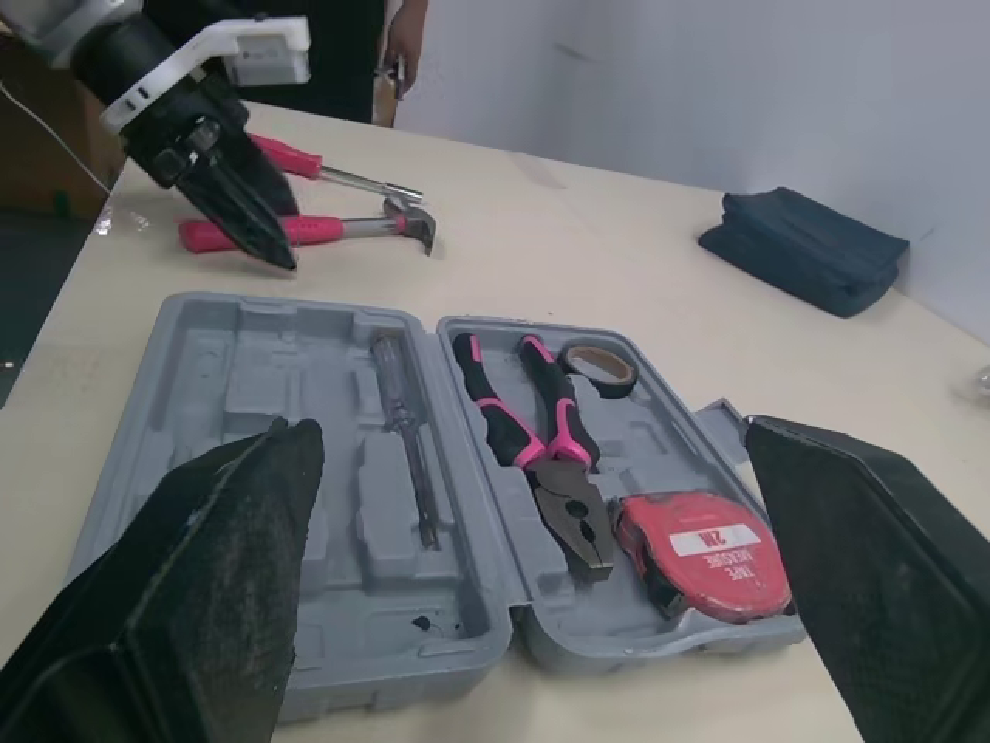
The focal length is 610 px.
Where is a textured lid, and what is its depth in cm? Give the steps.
Location: (713, 548)
Endpoints: (681, 493), (755, 618)
Size in the image = √((755 − 681)² + (618 − 493)²) = 145 px
Actual size ≈ 5.6 cm
Distance from the camera = focal length × actual size ÷ size in the image = 610 × 5.6 ÷ 145 = 23.6 cm
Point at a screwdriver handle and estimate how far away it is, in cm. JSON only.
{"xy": [517, 448], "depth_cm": 25.7}
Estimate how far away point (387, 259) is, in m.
0.423
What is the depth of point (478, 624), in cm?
18.7
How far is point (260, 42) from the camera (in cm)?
31.6
